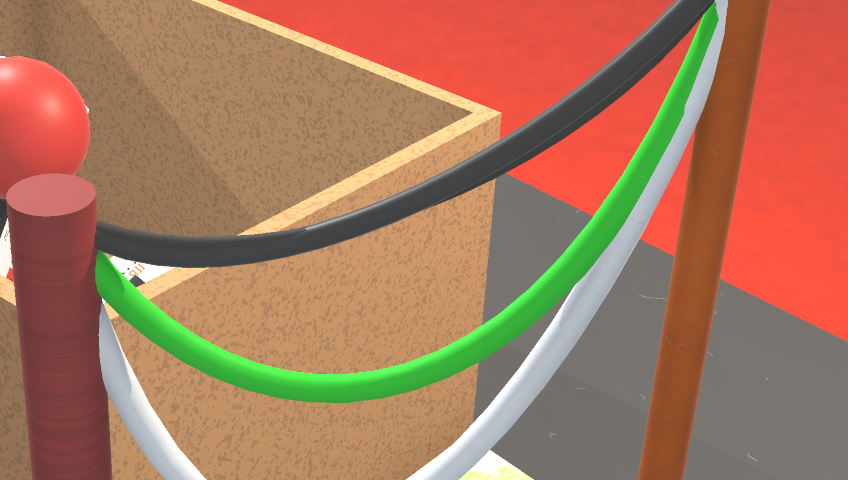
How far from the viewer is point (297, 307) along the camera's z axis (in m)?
0.760

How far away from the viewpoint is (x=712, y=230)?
0.502 metres

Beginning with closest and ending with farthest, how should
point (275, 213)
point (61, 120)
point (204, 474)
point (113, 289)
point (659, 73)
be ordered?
point (113, 289) → point (204, 474) → point (61, 120) → point (275, 213) → point (659, 73)

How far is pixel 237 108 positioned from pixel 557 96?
7.647ft

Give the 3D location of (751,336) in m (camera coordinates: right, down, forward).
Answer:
(0.226, 0.067, 1.069)

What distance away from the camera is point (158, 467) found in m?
0.539

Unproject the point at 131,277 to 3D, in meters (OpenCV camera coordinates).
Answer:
(-0.154, 0.020, 0.815)

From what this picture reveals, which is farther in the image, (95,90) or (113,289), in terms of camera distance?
(95,90)

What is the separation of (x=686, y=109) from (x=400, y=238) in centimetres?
34.5

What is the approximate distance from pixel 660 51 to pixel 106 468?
23.7 centimetres

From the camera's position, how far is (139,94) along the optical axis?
1026 mm

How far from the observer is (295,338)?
76.9 cm

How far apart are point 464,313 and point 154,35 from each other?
279mm

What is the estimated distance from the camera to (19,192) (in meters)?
0.486

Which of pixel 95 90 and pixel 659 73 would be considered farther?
pixel 659 73

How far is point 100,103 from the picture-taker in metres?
1.057

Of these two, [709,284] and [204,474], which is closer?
[709,284]

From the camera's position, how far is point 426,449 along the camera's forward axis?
3.019 feet

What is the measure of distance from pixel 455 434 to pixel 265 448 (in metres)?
0.188

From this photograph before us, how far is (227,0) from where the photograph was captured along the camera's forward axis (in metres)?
3.598

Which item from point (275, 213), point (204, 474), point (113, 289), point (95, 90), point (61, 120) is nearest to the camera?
point (113, 289)

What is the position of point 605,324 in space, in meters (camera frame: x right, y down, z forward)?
(0.126, 0.058, 1.071)

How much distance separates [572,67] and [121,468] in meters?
2.770
